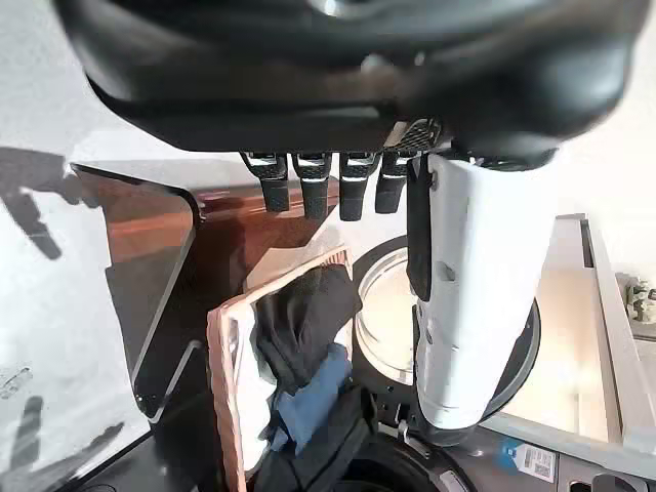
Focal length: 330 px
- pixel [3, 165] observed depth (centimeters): 24.0
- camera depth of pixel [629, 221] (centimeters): 55.2
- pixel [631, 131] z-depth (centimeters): 51.2
